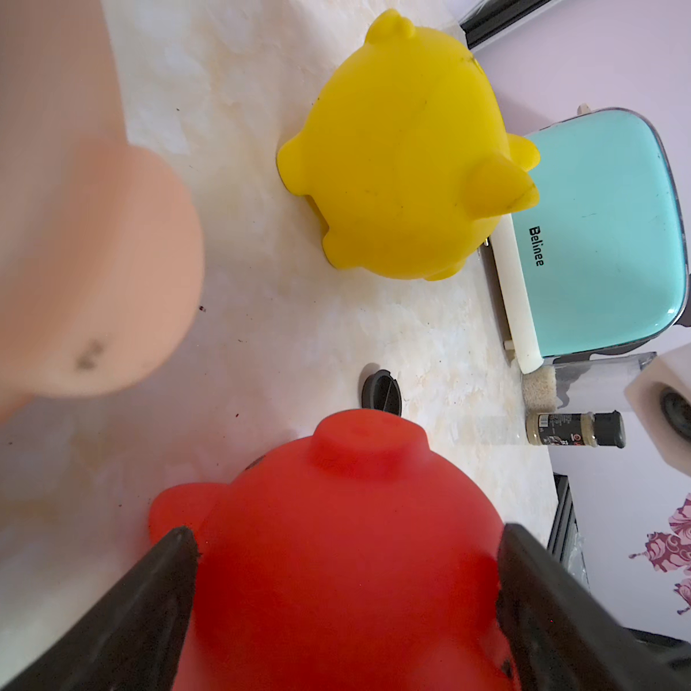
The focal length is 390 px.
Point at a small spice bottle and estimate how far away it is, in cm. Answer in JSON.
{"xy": [550, 428], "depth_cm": 50.3}
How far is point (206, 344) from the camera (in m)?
0.157
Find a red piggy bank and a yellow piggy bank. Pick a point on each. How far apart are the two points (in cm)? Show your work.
Red piggy bank: pixel (346, 581), depth: about 8.2 cm
Yellow piggy bank: pixel (404, 156), depth: about 17.2 cm
Difference in the image plane: about 12.5 cm
Depth difference = 17.2 - 8.2 = 9.0 cm
Total distance = sqrt(difference in the image plane^2 + depth difference^2) = sqrt(12.5^2 + 9.0^2) = 15.4 cm
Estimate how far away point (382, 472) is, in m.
0.101
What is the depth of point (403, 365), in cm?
28.7
